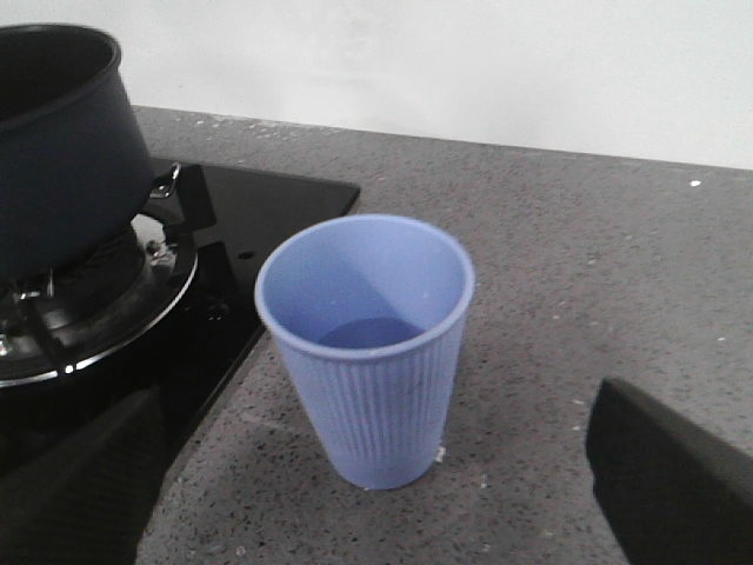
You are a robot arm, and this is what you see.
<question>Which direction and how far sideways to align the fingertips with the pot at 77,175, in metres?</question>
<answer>0.149 m to the left to line up with the pot at 77,175.</answer>
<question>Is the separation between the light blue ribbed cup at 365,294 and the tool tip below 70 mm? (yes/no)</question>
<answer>no</answer>
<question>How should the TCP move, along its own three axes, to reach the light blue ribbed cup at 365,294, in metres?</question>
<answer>The fingertips will meet the light blue ribbed cup at 365,294 after a gripper-frame move of 0.006 m to the left, 0.031 m down and 0.142 m forward.</answer>
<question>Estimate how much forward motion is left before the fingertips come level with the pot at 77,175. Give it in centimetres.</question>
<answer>19.0 cm more.</answer>
